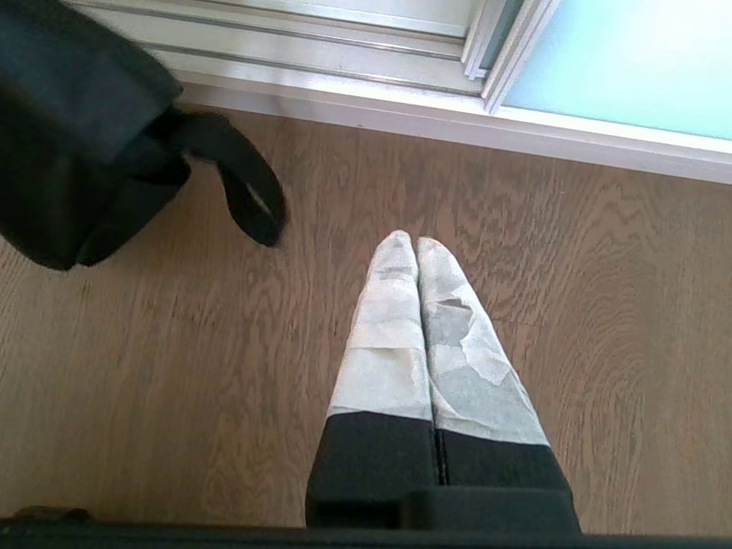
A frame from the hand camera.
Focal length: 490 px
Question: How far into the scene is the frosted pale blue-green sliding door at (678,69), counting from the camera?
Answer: The frosted pale blue-green sliding door at (678,69) sits about 16.2 inches away.

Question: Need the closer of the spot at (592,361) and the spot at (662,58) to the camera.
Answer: The spot at (662,58) is the nearer one.

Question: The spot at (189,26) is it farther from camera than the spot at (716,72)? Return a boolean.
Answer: true

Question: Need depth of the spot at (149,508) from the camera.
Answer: Estimated at 21.5 inches.

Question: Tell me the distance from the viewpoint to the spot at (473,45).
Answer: The camera is 19.3 inches from the spot at (473,45).

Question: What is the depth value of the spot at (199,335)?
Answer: Roughly 22.4 inches from the viewpoint.

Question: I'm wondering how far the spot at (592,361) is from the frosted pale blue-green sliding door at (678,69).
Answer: Roughly 12.7 inches.

